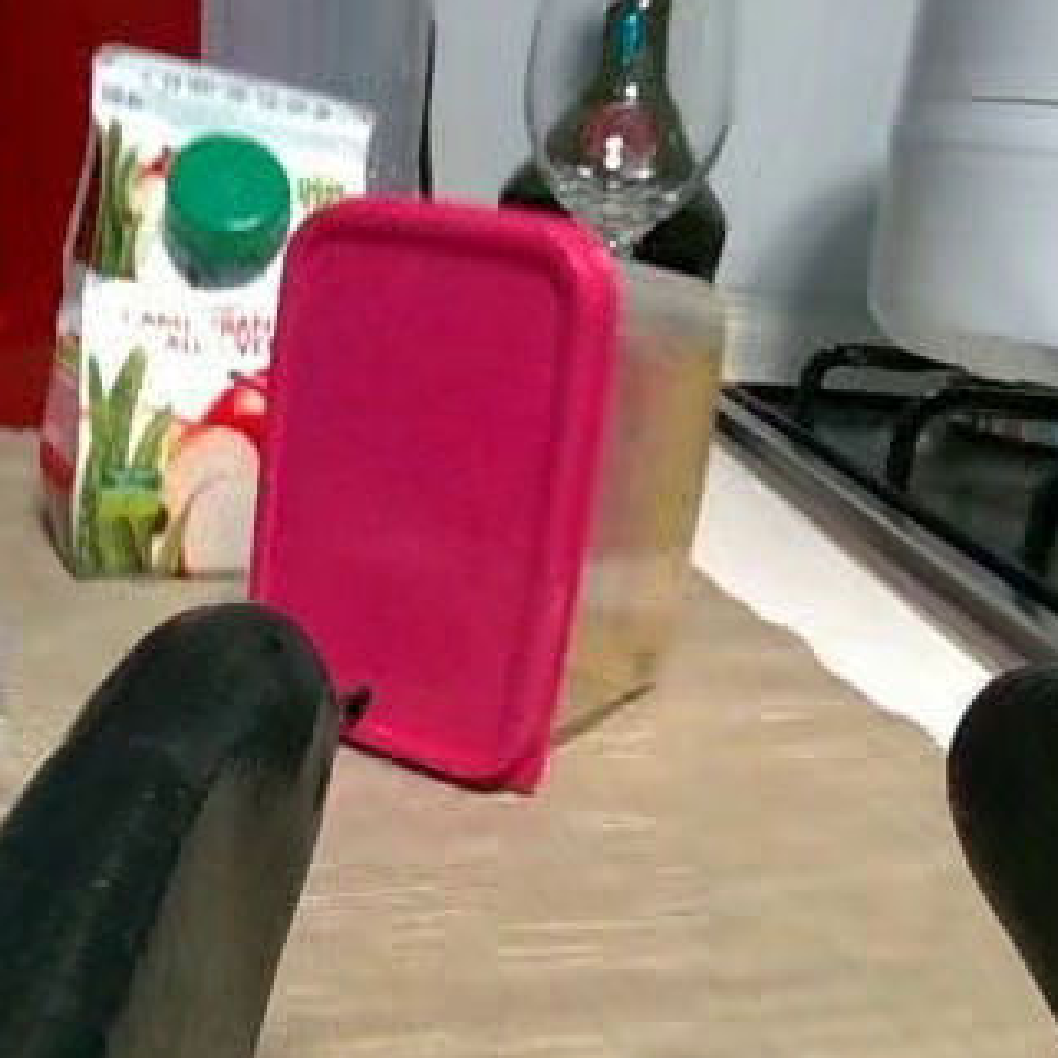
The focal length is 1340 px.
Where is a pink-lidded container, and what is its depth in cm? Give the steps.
Pixel: (489, 426)
Endpoints: (433, 768), (518, 211)
Span in pixels = sqrt((518 - 433)^2 + (768 - 211)^2) = 563 px
Physical span: about 9.1 cm
Depth = focal length * physical span / span in pixels = 1340 * 9.1 / 563 = 21.7 cm
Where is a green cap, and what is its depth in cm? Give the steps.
Pixel: (232, 196)
Endpoints: (229, 133), (229, 285)
Span in pixels = 285 - 133 = 152 px
Physical span: about 3.3 cm
Depth = focal length * physical span / span in pixels = 1340 * 3.3 / 152 = 29.1 cm
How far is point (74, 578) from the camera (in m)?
0.296
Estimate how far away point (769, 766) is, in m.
0.242
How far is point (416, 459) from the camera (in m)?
0.219
